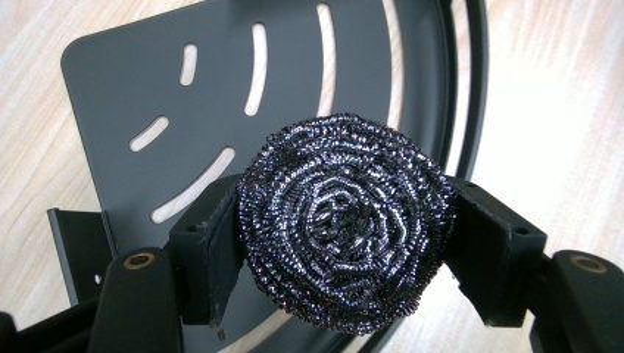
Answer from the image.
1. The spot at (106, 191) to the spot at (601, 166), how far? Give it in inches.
11.2 in.
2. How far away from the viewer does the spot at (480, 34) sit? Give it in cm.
18.9 cm.
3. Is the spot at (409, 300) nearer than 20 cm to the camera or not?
Yes.
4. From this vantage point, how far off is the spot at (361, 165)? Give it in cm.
8.0 cm.
